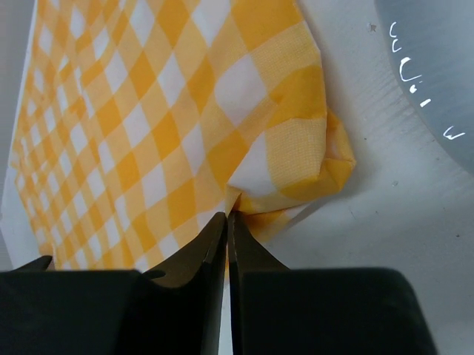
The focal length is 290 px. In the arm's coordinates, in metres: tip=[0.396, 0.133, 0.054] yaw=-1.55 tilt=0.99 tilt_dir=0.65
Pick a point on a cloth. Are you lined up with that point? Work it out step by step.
Cloth: pixel (148, 133)
Going straight down, the gripper lands at: (258, 208)
Offset right in the image ≈ -0.089 m
Offset up in the image ≈ 0.045 m
Image right, in the arm's axes = (cos(yaw), sin(yaw)) = (cos(-1.55), sin(-1.55)) = (0.021, -1.000)
Image up, in the arm's axes = (-sin(yaw), cos(yaw)) = (1.000, 0.021)
Move = offset right × image right + offset up × image up = -0.089 × (0.021, -1.000) + 0.045 × (1.000, 0.021) = (0.043, 0.090) m
Target = tip + move = (0.396, 0.133) + (0.043, 0.090) = (0.439, 0.223) m
Distance to move = √(0.043² + 0.090²) = 0.100 m
Lined up (within 0.02 m)? 0.100 ≥ 0.02, so no
